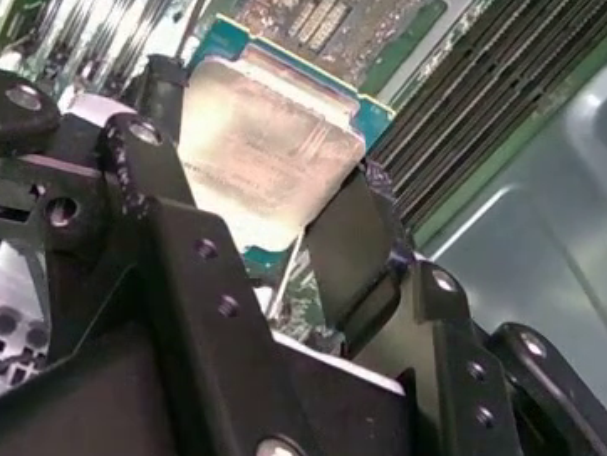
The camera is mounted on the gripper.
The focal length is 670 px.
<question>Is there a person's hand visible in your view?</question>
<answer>No, there is no person's hand in view.</answer>
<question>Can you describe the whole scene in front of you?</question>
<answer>Black gripper fingers reach in from the bottom of the view around a silver-topped computer chip on a teal-edged base. Behind it are circuit boards and shiny metal parts, with a row of long dark slots and a smooth grey metal surface to the right.</answer>
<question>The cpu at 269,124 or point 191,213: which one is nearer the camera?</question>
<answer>point 191,213</answer>
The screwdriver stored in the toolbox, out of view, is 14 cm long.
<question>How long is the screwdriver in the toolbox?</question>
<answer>The screwdriver is 14 cm long.</answer>
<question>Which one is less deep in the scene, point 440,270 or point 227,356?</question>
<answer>point 227,356</answer>
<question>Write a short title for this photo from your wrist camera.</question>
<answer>Gripper at a Computer Processor</answer>
